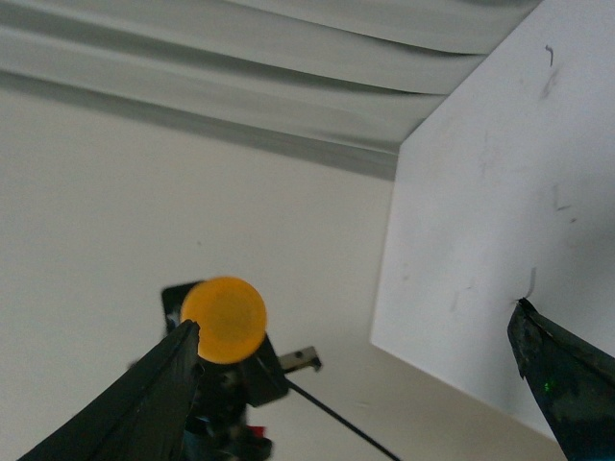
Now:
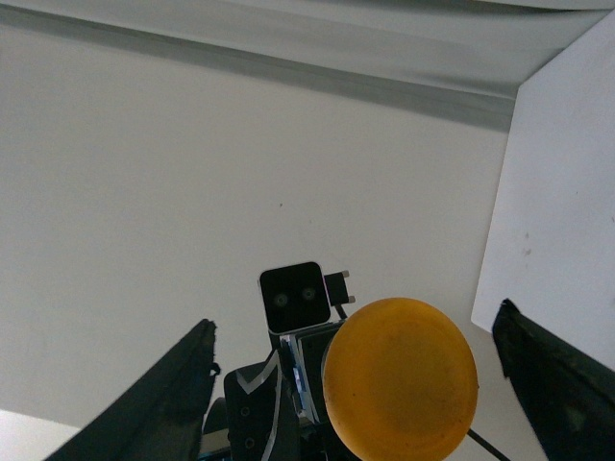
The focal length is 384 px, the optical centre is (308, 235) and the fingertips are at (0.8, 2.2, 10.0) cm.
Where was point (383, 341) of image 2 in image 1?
[213, 296]
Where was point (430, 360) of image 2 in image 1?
[238, 306]
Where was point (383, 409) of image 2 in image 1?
[212, 329]
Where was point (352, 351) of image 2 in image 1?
[196, 300]
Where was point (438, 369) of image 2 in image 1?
[243, 310]
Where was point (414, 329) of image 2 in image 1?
[230, 290]
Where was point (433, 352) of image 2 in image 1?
[240, 302]
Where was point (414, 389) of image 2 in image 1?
[228, 319]
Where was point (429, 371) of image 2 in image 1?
[237, 311]
